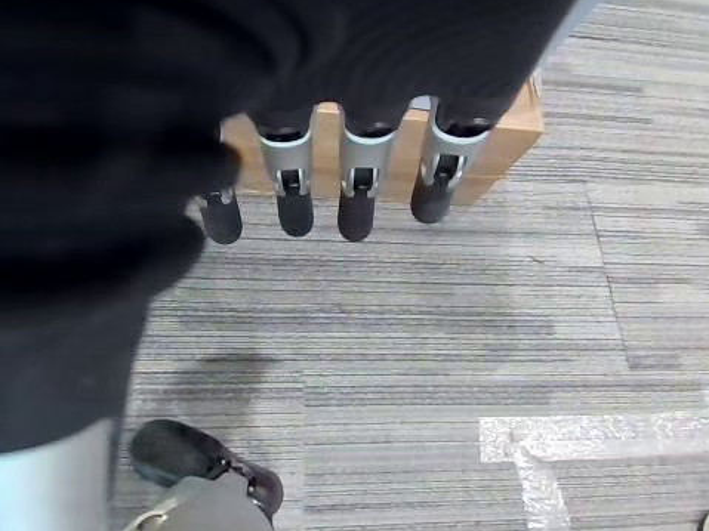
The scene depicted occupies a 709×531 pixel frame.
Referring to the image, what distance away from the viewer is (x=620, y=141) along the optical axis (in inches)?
33.87

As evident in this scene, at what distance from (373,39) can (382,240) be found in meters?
0.627

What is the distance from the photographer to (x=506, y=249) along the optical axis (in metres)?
0.741

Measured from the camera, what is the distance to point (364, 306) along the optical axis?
0.659m

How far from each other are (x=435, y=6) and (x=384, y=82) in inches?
0.74

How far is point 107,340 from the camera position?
0.224 ft

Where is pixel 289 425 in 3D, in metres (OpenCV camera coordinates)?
(-0.083, 0.207, 0.587)

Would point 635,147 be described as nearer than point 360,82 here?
No

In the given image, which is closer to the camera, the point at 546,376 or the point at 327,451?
the point at 327,451

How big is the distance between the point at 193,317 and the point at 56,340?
566mm

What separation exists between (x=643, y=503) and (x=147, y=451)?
0.651 m

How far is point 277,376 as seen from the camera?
1.972ft

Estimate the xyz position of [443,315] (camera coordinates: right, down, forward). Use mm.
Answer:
(126, 73, 682)

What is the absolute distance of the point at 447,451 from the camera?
0.627 metres

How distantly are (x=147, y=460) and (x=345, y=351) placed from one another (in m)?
0.279

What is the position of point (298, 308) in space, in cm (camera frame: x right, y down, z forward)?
(-7.7, 6.0, 63.5)

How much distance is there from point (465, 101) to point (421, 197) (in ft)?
0.360

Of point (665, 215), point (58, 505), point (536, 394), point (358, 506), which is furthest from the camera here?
point (665, 215)

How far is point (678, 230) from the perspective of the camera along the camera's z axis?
0.830 metres

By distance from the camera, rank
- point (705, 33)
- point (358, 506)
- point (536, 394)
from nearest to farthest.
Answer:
point (358, 506), point (536, 394), point (705, 33)

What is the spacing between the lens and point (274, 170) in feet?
0.526

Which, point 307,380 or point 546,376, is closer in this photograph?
point 307,380

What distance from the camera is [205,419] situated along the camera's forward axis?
22.17 inches
